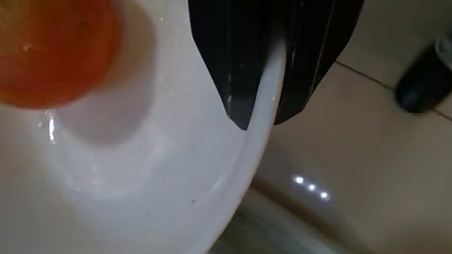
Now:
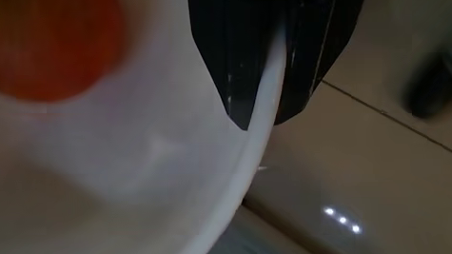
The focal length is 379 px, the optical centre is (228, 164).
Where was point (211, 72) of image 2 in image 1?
on the gripper
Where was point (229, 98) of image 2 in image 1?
on the gripper
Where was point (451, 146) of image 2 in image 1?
[374, 72]
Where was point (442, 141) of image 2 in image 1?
[366, 67]
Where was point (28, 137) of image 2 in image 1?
out of view
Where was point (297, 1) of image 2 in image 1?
on the gripper
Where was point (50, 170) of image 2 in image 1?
out of view
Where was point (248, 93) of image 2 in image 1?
on the gripper
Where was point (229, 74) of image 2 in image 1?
on the gripper
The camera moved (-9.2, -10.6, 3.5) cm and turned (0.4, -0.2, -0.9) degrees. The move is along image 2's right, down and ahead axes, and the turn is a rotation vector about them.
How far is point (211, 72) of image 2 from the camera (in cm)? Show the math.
In image 1: it moves with the camera, so can't triangulate
Depth ≈ 7.8 cm
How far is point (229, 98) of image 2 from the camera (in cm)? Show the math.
In image 1: it moves with the camera, so can't triangulate
Depth ≈ 8.0 cm
